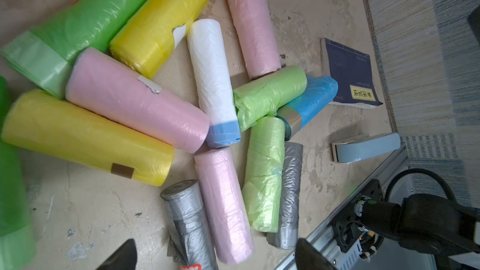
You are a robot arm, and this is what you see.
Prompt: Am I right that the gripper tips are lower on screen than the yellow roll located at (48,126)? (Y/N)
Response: Y.

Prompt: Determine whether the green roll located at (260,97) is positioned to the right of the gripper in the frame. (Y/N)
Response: Y

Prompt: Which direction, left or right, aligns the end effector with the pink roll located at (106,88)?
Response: Left, that's it.

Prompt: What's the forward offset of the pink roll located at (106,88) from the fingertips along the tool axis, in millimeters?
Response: About 98mm.

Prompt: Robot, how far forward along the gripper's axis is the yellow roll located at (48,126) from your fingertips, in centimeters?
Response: About 7cm.

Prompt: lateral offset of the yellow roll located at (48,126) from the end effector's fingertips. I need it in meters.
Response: It's 0.13m to the left.

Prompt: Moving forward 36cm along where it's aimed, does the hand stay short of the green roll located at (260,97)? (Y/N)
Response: N

